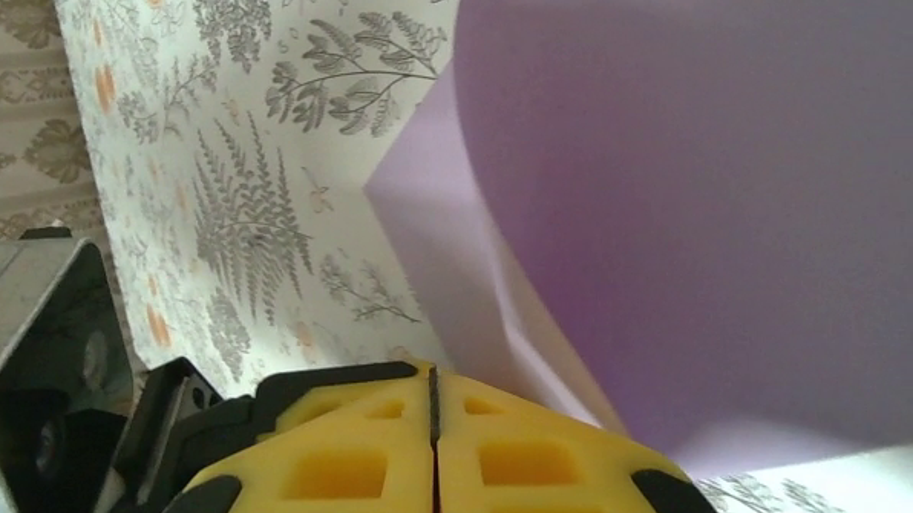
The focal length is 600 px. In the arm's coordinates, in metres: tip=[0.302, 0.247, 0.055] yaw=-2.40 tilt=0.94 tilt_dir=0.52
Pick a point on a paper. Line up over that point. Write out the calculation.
Paper: at (699, 86)
Where the gripper would land: (607, 318)
Error right in the picture ≈ 0.015 m
Error up in the picture ≈ 0.047 m
Picture right, in the arm's axes = (cos(yaw), sin(yaw)) = (cos(-2.40), sin(-2.40)) = (-0.737, -0.675)
Picture up, in the arm's axes = (-sin(yaw), cos(yaw)) = (0.675, -0.737)
Move = error right × picture right + error up × picture up = 0.015 × (-0.737, -0.675) + 0.047 × (0.675, -0.737) = (0.021, -0.045) m
Goal = tip + move = (0.302, 0.247) + (0.021, -0.045) = (0.323, 0.202) m
Distance to move = √(0.021² + (-0.045)²) = 0.050 m
Lined up already (within 0.02 m)? 0.050 ≥ 0.02, so no
